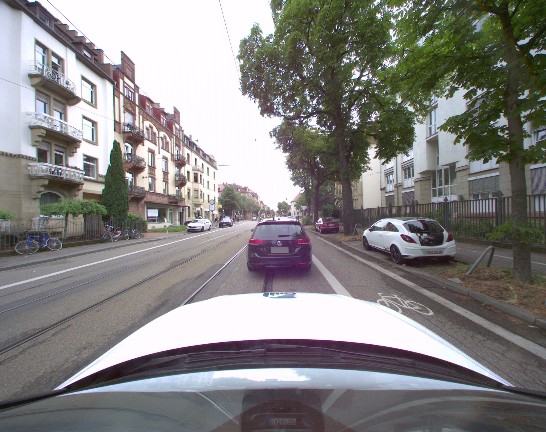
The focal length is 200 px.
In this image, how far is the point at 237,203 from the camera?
77538mm

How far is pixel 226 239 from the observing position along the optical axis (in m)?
13.9

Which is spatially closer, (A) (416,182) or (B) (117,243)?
(B) (117,243)

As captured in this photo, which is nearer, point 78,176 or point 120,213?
point 120,213

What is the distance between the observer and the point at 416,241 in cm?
623

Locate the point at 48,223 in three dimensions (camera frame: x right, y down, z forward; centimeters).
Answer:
(-1487, 54, 1334)

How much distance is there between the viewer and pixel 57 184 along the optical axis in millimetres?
15788

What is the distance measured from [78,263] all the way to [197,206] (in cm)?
3728

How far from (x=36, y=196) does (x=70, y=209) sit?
16.5 feet

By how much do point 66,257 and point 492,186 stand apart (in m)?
24.5

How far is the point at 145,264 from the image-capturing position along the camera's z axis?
6.84 m

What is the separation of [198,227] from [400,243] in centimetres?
2106

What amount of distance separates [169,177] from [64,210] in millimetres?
22252

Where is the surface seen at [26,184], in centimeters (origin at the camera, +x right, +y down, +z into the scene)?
(-1696, -204, 1385)

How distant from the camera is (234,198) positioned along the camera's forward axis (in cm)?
7656

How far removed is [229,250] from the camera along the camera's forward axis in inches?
368

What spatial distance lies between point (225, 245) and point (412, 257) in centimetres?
847

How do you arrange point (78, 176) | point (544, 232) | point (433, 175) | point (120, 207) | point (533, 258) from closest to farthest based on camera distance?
point (533, 258) < point (544, 232) < point (120, 207) < point (78, 176) < point (433, 175)

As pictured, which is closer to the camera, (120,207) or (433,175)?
(120,207)

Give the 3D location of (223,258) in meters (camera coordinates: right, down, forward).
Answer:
(-1.96, 1.58, 7.51)

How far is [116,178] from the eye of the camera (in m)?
15.2

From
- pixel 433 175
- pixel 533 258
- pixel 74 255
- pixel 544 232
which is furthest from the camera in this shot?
pixel 433 175

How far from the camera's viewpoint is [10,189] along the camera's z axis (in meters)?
13.3
